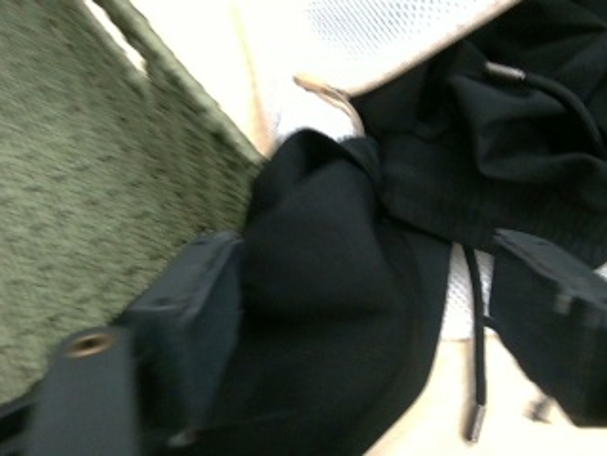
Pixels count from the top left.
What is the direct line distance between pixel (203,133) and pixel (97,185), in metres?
0.124
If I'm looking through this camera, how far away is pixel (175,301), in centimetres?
6.9
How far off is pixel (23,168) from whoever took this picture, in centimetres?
24.1
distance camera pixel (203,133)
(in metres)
0.150
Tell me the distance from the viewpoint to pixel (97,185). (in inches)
9.5
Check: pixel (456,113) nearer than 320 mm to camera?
yes
